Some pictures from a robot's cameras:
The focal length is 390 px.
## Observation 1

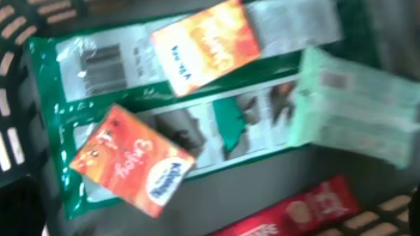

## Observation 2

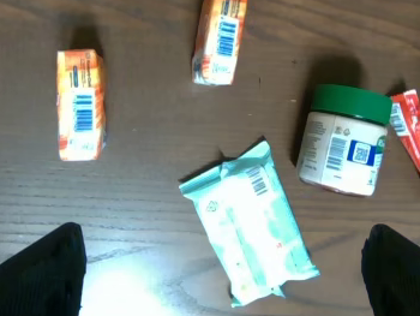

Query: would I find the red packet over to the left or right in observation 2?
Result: right
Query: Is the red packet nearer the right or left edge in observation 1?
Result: left
